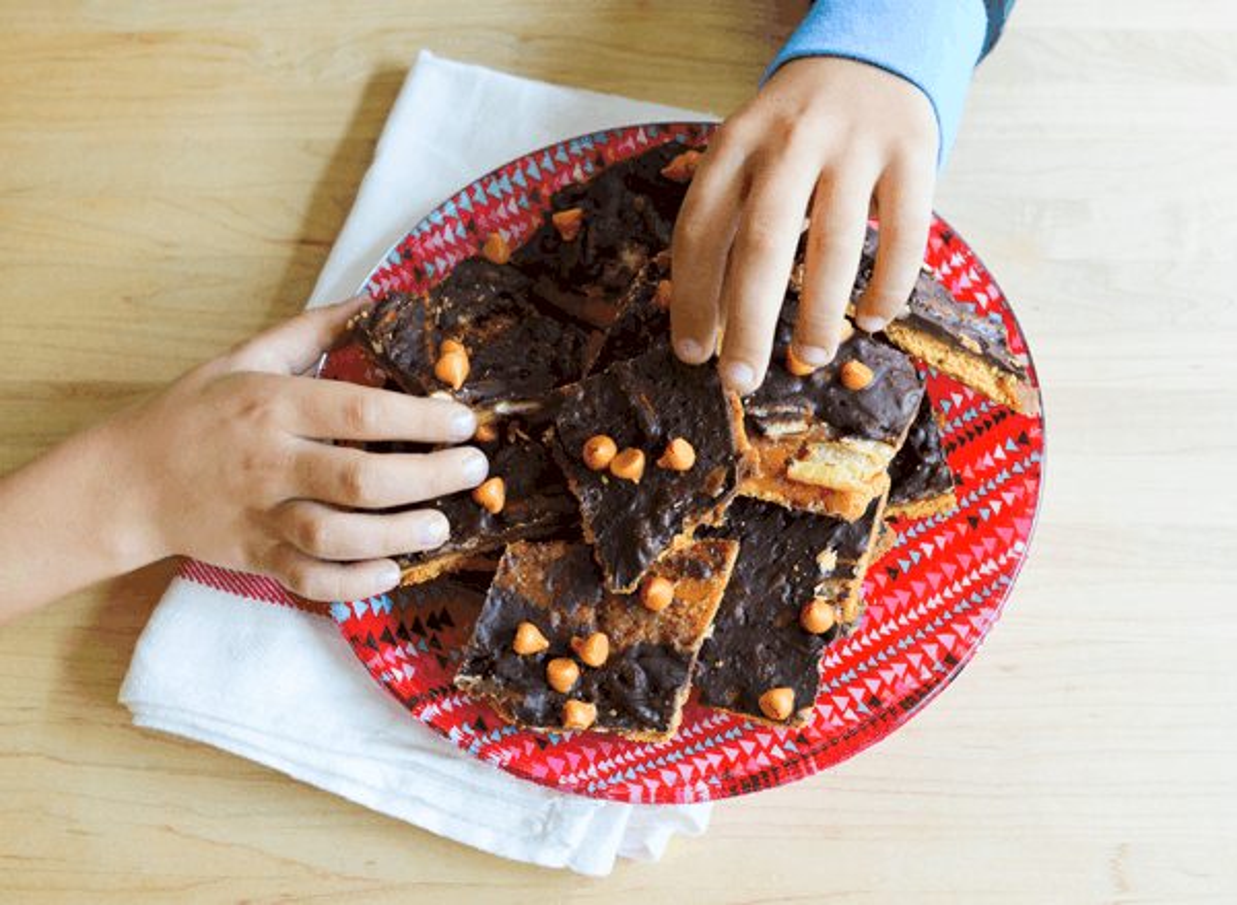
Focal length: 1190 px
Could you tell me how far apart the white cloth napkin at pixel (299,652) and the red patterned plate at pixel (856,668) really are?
Best guess: 206 millimetres.
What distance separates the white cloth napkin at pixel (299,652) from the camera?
It's roughly 448 millimetres from the lens.
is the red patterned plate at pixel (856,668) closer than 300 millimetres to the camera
no
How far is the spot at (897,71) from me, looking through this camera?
It's roughly 395 millimetres from the lens.
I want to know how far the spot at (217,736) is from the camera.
That's 443 millimetres.
